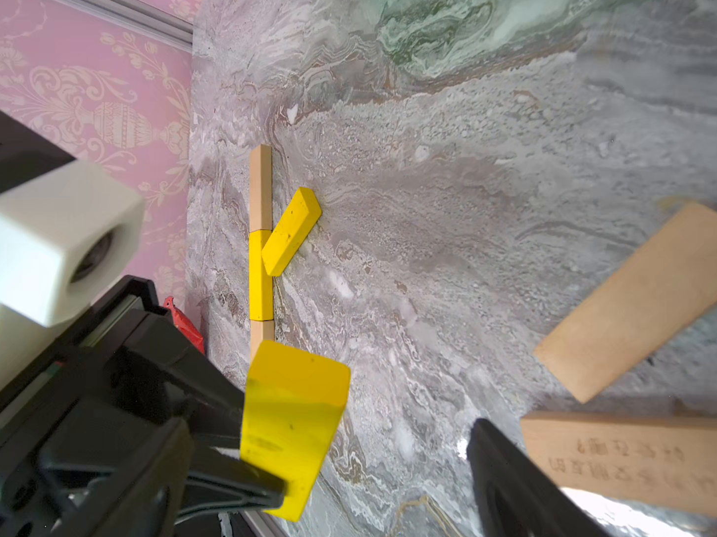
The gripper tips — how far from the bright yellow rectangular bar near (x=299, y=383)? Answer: Approximately 1.6 cm.
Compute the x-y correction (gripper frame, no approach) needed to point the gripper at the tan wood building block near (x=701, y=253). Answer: 12.1 cm right and 3.8 cm up.
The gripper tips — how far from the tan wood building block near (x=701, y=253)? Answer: Approximately 13.2 cm.
